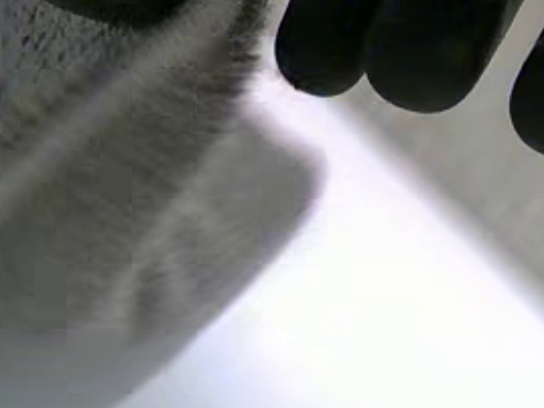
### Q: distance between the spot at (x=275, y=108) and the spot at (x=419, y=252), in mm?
153

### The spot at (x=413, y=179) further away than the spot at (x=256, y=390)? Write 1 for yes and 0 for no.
1

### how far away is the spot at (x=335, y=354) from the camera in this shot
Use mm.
419

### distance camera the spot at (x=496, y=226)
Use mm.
627

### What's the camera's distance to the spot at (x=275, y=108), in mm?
601

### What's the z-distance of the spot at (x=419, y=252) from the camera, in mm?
553

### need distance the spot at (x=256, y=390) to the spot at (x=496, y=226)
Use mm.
322

